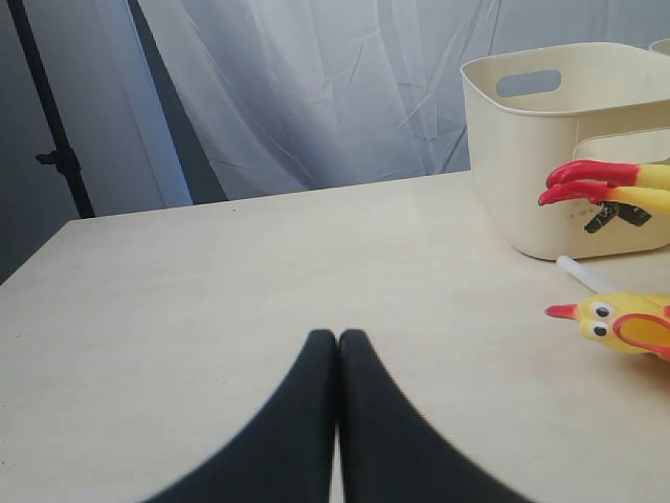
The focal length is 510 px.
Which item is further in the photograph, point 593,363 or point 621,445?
point 593,363

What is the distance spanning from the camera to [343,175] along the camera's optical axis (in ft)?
2.928

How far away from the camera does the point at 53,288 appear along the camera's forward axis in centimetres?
56.6

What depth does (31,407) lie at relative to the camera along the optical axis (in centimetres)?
40.5

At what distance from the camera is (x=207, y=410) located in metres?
0.374

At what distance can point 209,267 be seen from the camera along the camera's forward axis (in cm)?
55.5

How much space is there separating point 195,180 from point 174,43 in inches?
10.07

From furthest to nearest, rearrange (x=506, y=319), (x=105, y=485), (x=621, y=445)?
(x=506, y=319) → (x=105, y=485) → (x=621, y=445)

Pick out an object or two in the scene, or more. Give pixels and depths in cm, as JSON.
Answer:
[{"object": "dark stand", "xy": [52, 126], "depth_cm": 77.3}]

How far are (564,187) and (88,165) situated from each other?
0.920m

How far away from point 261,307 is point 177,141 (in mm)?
575

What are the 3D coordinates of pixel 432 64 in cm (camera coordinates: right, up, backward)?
(14.6, 24.2, -76.6)

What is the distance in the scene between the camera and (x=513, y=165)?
0.446 metres

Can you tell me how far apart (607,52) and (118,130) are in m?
0.806

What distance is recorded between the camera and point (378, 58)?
774 millimetres

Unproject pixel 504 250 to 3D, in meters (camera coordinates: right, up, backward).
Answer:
(0.164, -0.022, -0.500)

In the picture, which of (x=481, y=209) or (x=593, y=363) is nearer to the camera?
(x=593, y=363)

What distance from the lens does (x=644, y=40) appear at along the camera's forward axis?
738 mm
